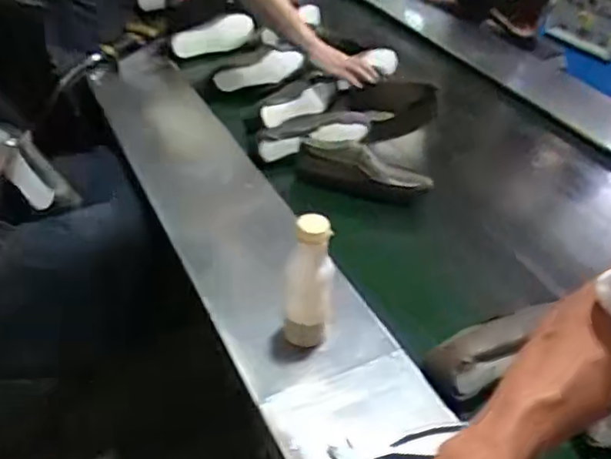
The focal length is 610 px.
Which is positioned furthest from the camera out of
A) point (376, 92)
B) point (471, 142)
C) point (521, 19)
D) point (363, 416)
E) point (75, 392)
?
point (521, 19)

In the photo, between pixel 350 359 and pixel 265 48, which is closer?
pixel 350 359

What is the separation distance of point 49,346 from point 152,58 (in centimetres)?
80.9

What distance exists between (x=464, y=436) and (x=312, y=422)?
1.214ft

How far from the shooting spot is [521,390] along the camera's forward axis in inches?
17.12

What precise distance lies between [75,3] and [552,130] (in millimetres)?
1391

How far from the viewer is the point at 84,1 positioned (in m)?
1.50

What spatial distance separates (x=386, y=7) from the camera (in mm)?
2258

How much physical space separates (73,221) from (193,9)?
1146 mm

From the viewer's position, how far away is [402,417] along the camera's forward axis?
2.549 feet

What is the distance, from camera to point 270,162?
1.24 meters

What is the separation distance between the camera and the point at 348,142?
126.0cm

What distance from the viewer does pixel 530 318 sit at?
0.88m

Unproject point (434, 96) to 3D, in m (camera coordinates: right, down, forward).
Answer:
(0.346, -0.357, 1.638)

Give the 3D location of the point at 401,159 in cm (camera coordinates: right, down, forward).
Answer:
(24.8, -18.2, 157.9)

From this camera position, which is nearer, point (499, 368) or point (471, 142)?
point (499, 368)

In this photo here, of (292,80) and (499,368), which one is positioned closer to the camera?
(499,368)

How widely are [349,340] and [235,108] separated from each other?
31.59 inches

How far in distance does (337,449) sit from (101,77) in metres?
1.11

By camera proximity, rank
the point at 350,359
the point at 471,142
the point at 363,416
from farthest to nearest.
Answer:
the point at 471,142 > the point at 350,359 > the point at 363,416

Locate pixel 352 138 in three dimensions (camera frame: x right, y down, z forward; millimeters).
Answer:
(100, -192, 1283)

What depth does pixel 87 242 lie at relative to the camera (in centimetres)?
109.0

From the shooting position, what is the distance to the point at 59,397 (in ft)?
3.75
